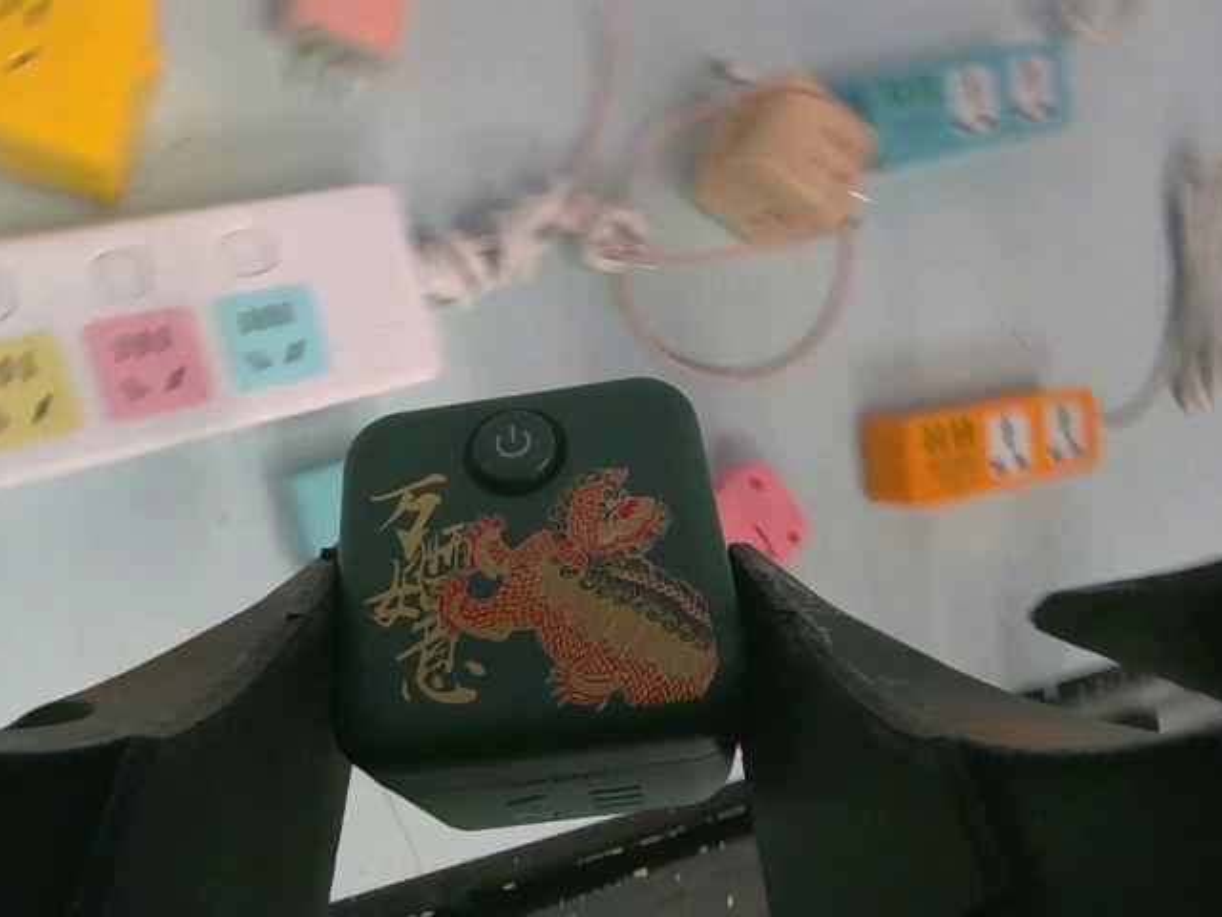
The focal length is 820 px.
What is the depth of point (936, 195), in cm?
47.6
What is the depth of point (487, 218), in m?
0.363
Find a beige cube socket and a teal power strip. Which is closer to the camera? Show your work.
Beige cube socket: at (791, 153), depth ≈ 36.0 cm
Teal power strip: at (953, 106), depth ≈ 43.5 cm
Depths: 36.0 < 43.5
Answer: beige cube socket
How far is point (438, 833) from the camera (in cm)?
35.7
